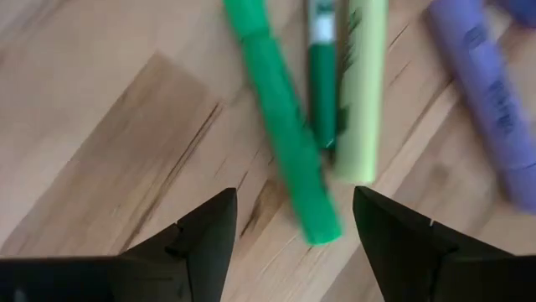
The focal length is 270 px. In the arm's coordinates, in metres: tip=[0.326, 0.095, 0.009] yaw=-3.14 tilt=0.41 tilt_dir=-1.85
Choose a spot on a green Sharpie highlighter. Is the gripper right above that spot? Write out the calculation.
Green Sharpie highlighter: pixel (289, 131)
Where the gripper would land: (293, 193)
Error right in the image: about -0.002 m
Error up in the image: about 0.028 m
Image right, in the arm's axes = (cos(yaw), sin(yaw)) = (cos(-3.14), sin(-3.14)) = (-1.000, -0.002)
Image up, in the arm's axes = (-sin(yaw), cos(yaw)) = (0.002, -1.000)
Move = error right * image right + error up * image up = -0.002 * (-1.000, -0.002) + 0.028 * (0.002, -1.000) = (0.002, -0.028) m
Target = tip + move = (0.326, 0.095) + (0.002, -0.028) = (0.328, 0.067) m
Distance to move = sqrt(0.002^2 + (-0.028)^2) = 0.028 m
Lined up (within 0.02 m)? 0.028 >= 0.02, so no
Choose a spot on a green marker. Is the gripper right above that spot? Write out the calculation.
Green marker: pixel (322, 47)
Where the gripper would land: (293, 193)
Error right in the image: about 0.013 m
Error up in the image: about 0.066 m
Image right, in the arm's axes = (cos(yaw), sin(yaw)) = (cos(-3.14), sin(-3.14)) = (-1.000, -0.002)
Image up, in the arm's axes = (-sin(yaw), cos(yaw)) = (0.002, -1.000)
Move = error right * image right + error up * image up = 0.013 * (-1.000, -0.002) + 0.066 * (0.002, -1.000) = (-0.013, -0.066) m
Target = tip + move = (0.326, 0.095) + (-0.013, -0.066) = (0.313, 0.029) m
Distance to move = sqrt((-0.013)^2 + (-0.066)^2) = 0.067 m
Lined up (within 0.02 m)? 0.067 >= 0.02, so no
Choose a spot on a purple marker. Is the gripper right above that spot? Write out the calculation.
Purple marker: pixel (471, 50)
Where the gripper would land: (293, 193)
Error right in the image: about 0.085 m
Error up in the image: about 0.067 m
Image right, in the arm's axes = (cos(yaw), sin(yaw)) = (cos(-3.14), sin(-3.14)) = (-1.000, -0.002)
Image up, in the arm's axes = (-sin(yaw), cos(yaw)) = (0.002, -1.000)
Move = error right * image right + error up * image up = 0.085 * (-1.000, -0.002) + 0.067 * (0.002, -1.000) = (-0.085, -0.067) m
Target = tip + move = (0.326, 0.095) + (-0.085, -0.067) = (0.241, 0.028) m
Distance to move = sqrt((-0.085)^2 + (-0.067)^2) = 0.108 m
Lined up (within 0.02 m)? 0.108 >= 0.02, so no
